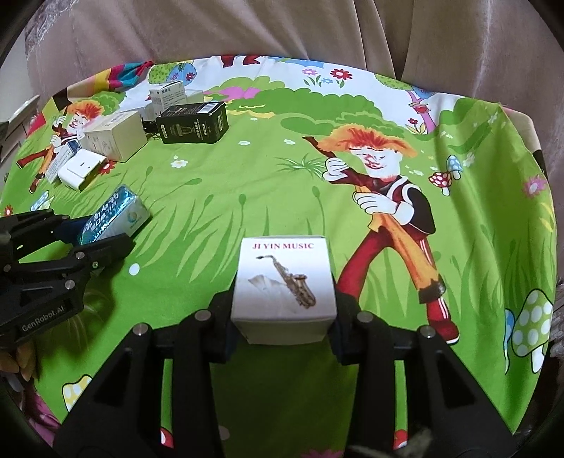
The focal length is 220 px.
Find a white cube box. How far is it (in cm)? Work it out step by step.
Pixel: (284, 291)
Endpoints: (234, 291), (334, 289)
Apparent size = sqrt((334 - 234)^2 + (291 - 289)^2) = 100 px
Actual size: about 4.0 cm
Depth = focal length * actual size / apparent size = 220 * 4.0 / 100 = 8.8 cm
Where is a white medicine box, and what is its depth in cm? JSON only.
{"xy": [116, 135], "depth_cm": 18.9}
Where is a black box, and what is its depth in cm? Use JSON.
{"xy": [192, 123], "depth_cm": 21.1}
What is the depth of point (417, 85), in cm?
31.6
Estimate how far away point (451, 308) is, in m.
0.108
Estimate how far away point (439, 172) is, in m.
0.210
